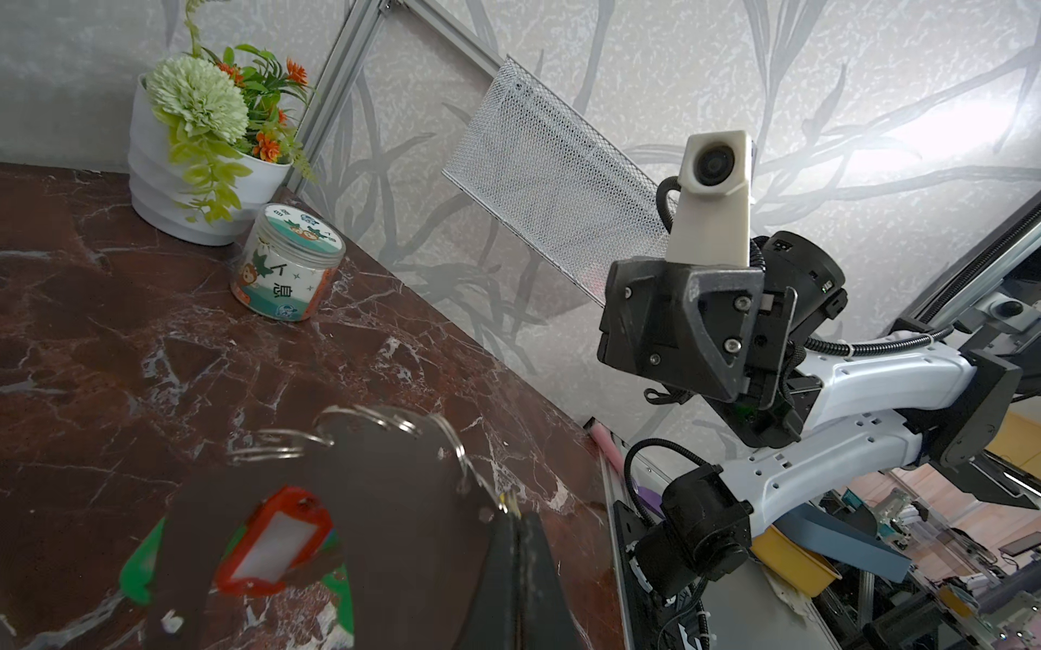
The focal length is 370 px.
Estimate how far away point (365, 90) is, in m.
0.65
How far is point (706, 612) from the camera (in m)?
0.48
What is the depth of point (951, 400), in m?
0.34
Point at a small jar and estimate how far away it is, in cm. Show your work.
Location: (294, 249)
Endpoints: (267, 316), (308, 214)
Size in the image = sqrt((308 - 267)^2 + (316 - 214)^2) = 110 px
Actual size ≈ 11.3 cm
Distance from the camera = focal length * actual size / size in the image = 370 * 11.3 / 110 = 38.0 cm
